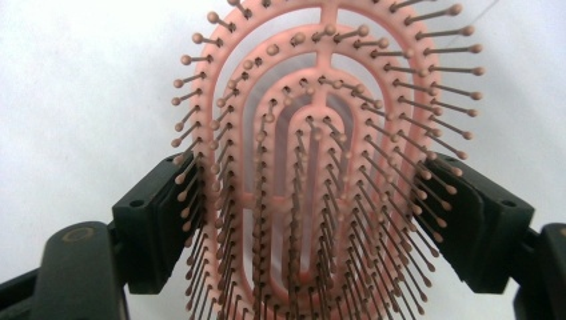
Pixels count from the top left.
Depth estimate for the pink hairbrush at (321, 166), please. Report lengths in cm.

Looks like 8.0 centimeters.

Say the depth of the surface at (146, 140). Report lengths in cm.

The depth is 11.8 centimeters.

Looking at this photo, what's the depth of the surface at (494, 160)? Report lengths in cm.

Looks like 12.1 centimeters.

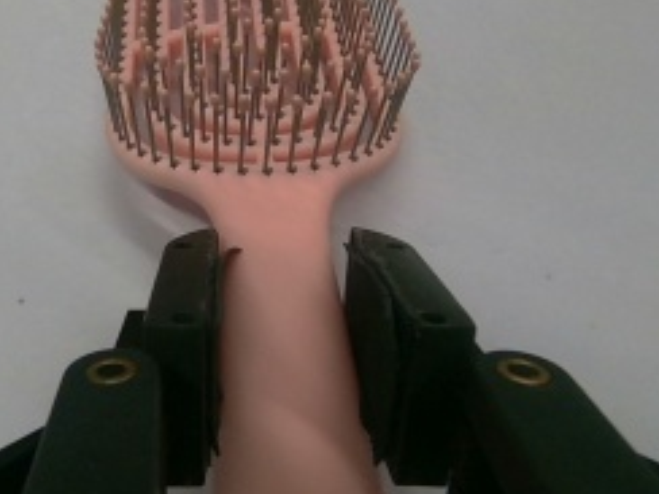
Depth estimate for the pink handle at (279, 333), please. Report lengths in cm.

Looks like 8.6 centimeters.

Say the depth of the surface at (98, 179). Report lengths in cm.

The depth is 13.6 centimeters.

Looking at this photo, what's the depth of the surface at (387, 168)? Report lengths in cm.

Looks like 14.6 centimeters.

